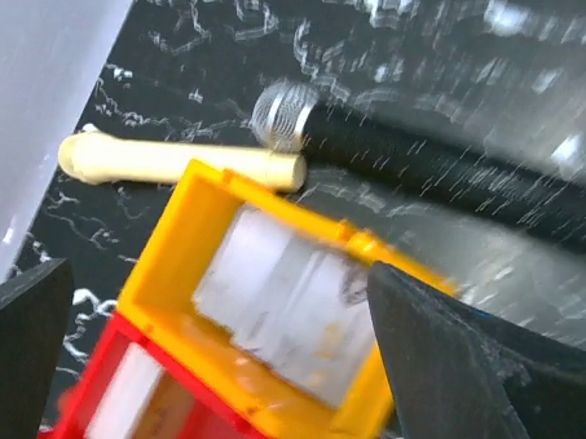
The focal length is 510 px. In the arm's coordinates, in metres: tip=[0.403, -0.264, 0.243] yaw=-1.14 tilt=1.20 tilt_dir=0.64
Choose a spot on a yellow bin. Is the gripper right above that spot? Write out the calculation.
Yellow bin: pixel (155, 296)
Going straight down, the gripper lands at: (381, 317)
Offset right in the picture ≈ -0.145 m
Offset up in the picture ≈ 0.016 m
Picture right, in the arm's axes = (cos(yaw), sin(yaw)) = (cos(-1.14), sin(-1.14)) = (0.418, -0.909)
Picture up, in the arm's axes = (-sin(yaw), cos(yaw)) = (0.909, 0.418)
Move = offset right * picture right + offset up * picture up = -0.145 * (0.418, -0.909) + 0.016 * (0.909, 0.418) = (-0.046, 0.138) m
Goal = tip + move = (0.403, -0.264) + (-0.046, 0.138) = (0.357, -0.126) m
Distance to move = sqrt((-0.046)^2 + 0.138^2) = 0.145 m
Lined up (within 0.02 m)? 0.145 >= 0.02, so no
